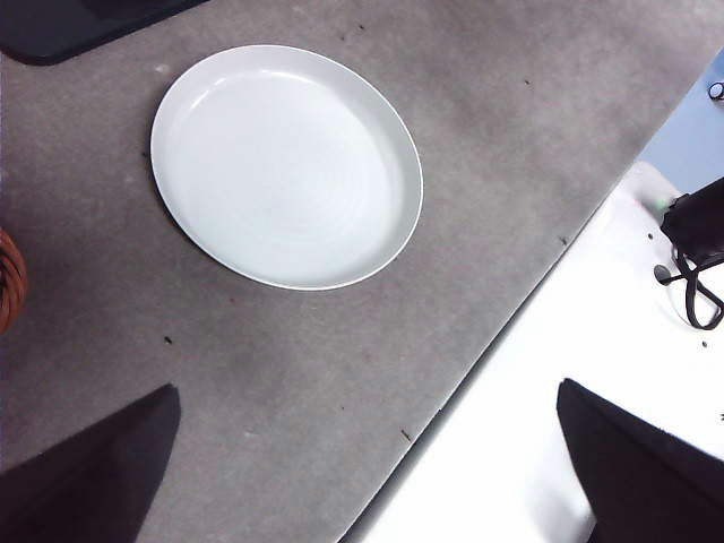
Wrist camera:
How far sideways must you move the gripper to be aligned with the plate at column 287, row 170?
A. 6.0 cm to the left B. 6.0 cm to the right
A.
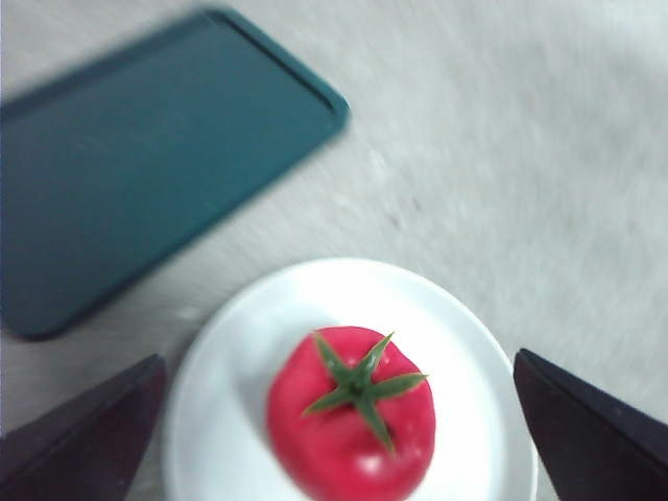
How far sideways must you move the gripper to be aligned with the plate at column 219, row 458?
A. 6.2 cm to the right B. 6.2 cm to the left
B.
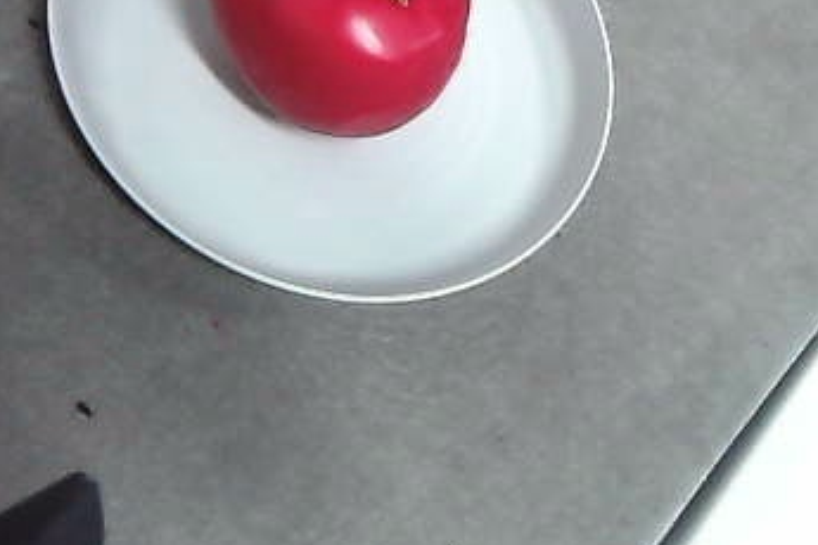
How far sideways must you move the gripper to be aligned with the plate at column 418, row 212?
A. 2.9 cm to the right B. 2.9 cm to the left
B.
